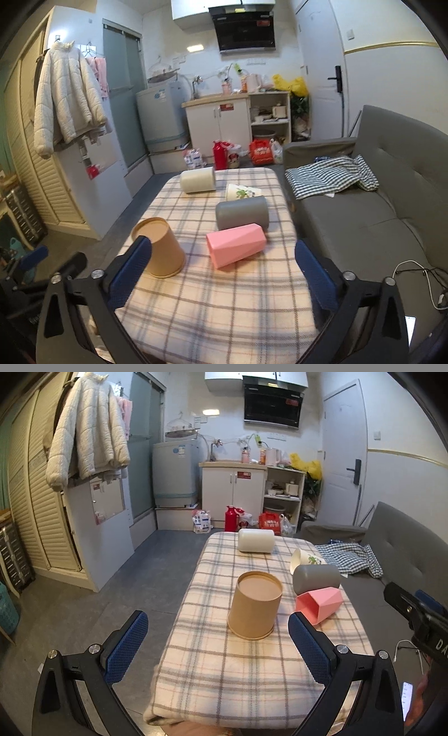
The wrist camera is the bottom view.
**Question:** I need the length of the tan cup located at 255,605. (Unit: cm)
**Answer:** 11.6 cm.

